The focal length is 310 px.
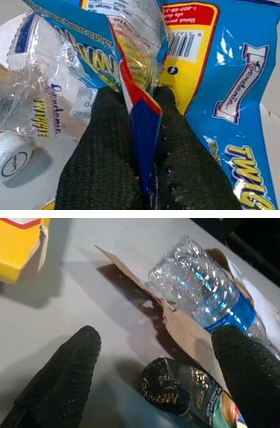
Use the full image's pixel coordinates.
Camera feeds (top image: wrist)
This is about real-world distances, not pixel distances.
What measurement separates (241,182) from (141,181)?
58 millimetres

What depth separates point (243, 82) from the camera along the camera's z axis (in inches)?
4.89

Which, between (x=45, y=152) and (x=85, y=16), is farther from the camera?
(x=45, y=152)

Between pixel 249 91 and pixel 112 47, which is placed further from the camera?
pixel 249 91

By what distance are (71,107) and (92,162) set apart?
0.060 meters

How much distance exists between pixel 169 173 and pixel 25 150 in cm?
15.0

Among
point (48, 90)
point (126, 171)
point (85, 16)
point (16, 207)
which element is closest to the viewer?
point (126, 171)

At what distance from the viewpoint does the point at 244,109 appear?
12.6cm

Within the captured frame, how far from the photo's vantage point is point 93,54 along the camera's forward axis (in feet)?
0.332

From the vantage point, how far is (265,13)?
127mm

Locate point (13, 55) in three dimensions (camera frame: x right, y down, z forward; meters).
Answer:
(-0.051, -0.020, 0.117)

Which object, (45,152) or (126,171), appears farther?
(45,152)

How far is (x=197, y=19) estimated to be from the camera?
0.127 metres

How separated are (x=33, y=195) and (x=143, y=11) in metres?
0.128

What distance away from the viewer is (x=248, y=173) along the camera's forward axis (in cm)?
11.5

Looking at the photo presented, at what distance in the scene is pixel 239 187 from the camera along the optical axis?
111mm

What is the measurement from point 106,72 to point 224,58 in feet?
0.161

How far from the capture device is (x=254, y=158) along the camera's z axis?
11.8cm

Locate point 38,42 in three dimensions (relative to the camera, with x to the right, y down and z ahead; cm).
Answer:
(-3.8, -2.3, 11.0)

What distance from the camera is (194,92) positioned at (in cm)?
12.3

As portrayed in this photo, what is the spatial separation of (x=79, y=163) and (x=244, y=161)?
0.074 metres

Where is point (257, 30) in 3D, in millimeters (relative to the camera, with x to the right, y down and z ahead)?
(46, -30, 125)

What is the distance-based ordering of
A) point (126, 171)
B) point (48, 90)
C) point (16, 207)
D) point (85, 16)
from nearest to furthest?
point (126, 171) → point (85, 16) → point (48, 90) → point (16, 207)
